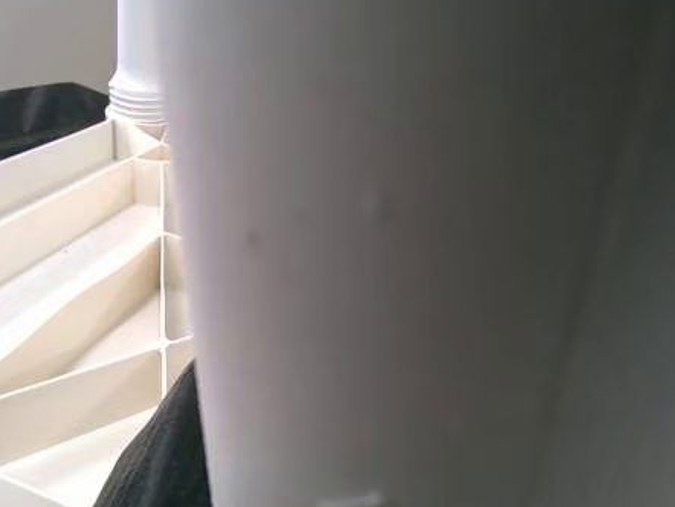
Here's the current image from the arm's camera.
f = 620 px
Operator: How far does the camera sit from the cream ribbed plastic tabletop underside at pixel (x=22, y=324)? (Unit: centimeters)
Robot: 26.4 centimeters.
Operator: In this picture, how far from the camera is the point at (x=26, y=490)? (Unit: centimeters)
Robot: 17.8 centimeters.
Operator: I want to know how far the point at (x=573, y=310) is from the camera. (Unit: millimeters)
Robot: 51 millimeters.
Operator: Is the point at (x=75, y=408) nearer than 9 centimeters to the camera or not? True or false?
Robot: False.
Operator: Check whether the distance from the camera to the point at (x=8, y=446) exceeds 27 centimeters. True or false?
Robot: False.
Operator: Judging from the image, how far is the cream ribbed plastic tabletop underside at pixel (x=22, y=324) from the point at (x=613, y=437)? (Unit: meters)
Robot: 0.262 meters.
